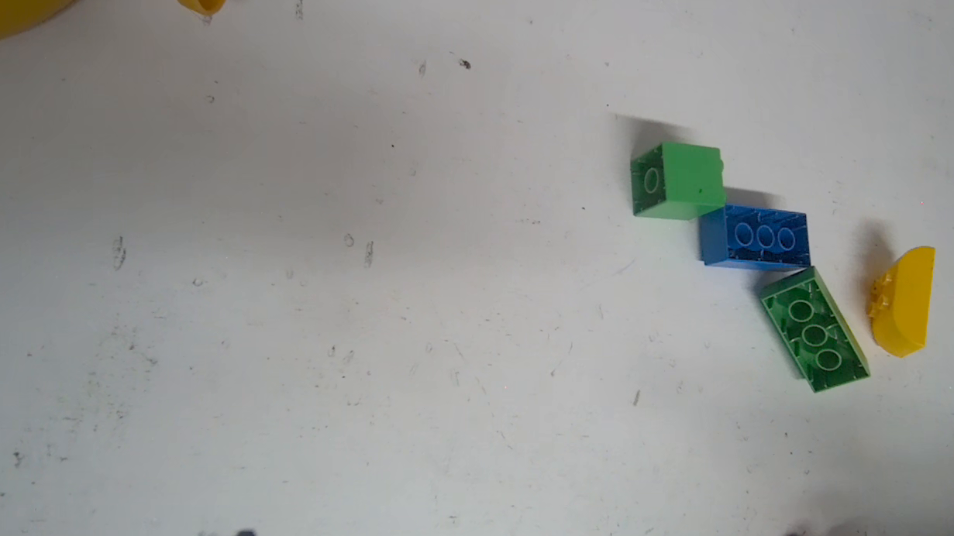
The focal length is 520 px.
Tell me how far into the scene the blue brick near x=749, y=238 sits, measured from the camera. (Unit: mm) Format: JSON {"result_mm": 302}
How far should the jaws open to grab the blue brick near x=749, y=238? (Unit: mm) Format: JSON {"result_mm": 34}
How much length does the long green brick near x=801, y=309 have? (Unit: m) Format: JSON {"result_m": 0.069}
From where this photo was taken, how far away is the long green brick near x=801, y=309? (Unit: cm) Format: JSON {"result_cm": 31.3}
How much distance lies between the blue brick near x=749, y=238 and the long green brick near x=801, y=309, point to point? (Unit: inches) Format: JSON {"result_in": 2.1}
